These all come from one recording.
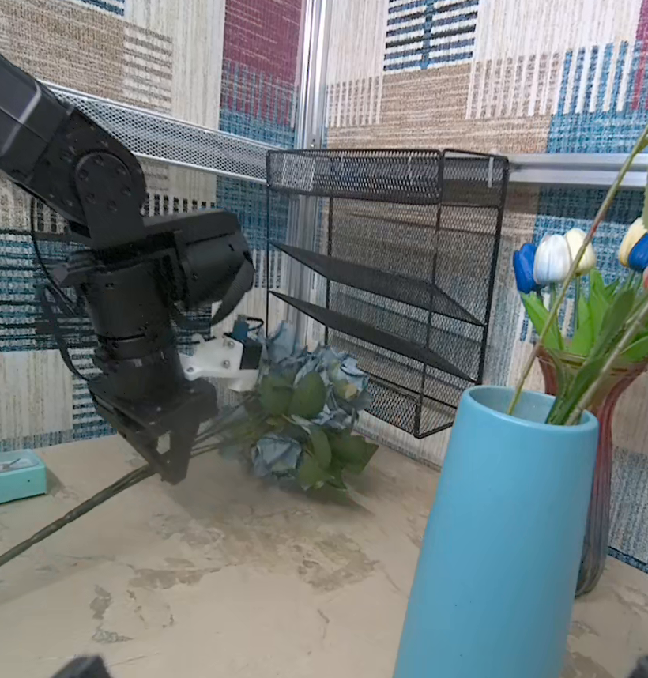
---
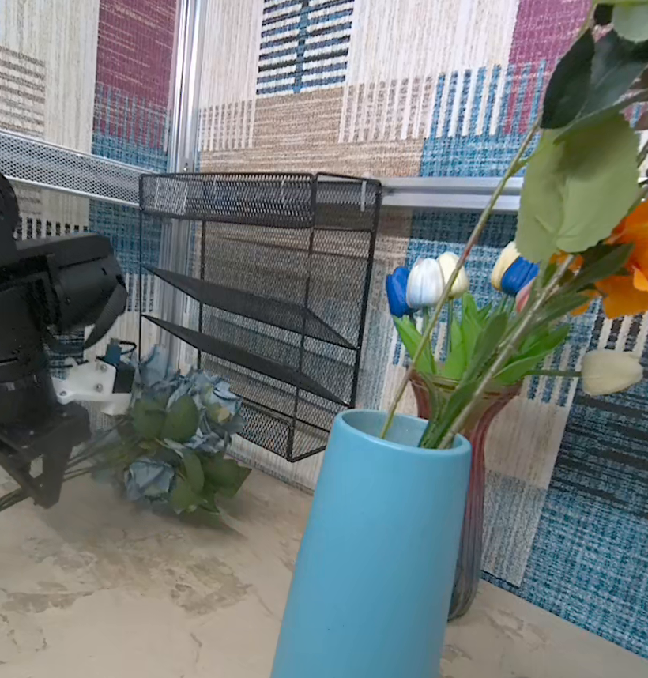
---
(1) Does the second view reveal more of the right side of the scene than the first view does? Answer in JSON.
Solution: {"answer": "yes"}
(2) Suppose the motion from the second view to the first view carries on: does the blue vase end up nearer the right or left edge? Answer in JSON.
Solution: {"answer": "right"}
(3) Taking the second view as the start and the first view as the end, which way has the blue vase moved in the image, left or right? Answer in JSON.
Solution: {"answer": "right"}
